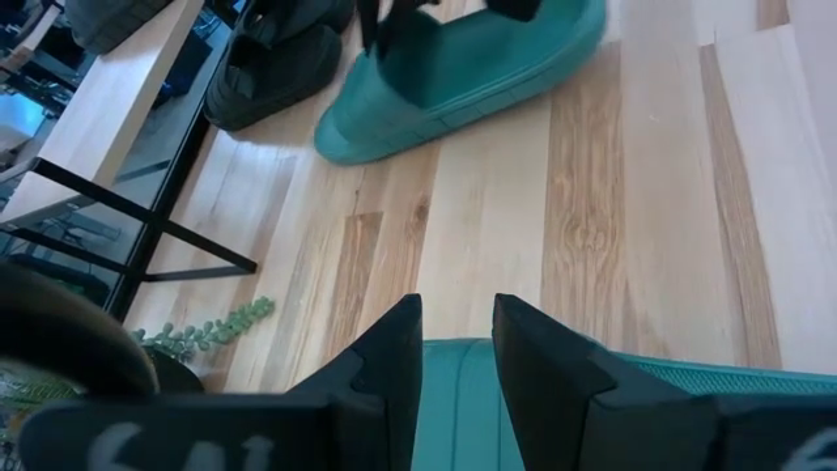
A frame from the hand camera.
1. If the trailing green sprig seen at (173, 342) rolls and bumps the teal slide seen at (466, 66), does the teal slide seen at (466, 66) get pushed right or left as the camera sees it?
right
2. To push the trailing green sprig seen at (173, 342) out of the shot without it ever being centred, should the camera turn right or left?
right
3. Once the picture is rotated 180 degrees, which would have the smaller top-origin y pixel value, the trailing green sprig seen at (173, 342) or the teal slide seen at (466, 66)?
the trailing green sprig
